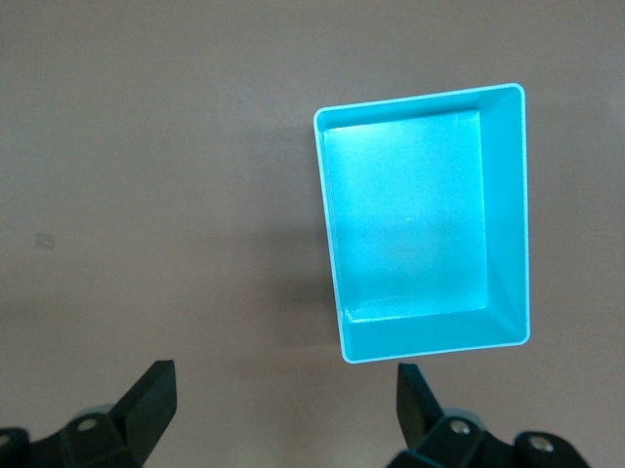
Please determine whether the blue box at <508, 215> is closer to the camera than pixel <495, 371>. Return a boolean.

true

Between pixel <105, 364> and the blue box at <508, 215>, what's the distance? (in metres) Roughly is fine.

0.64 m

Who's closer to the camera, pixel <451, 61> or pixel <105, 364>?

pixel <451, 61>

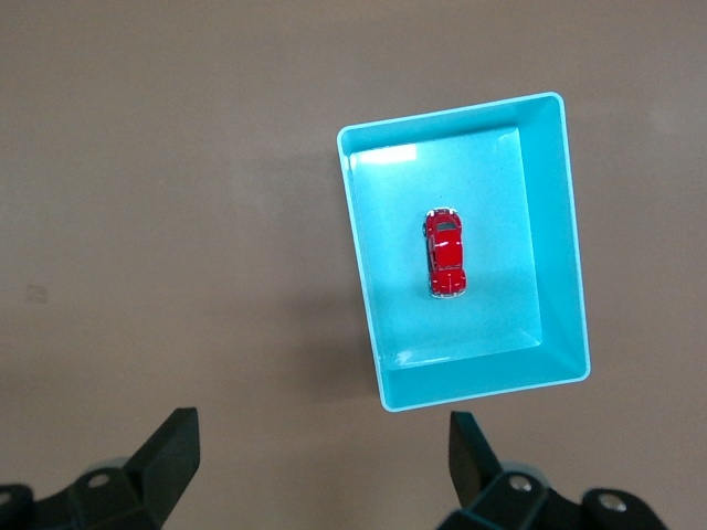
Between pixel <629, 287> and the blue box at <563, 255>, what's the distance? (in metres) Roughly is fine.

0.15 m

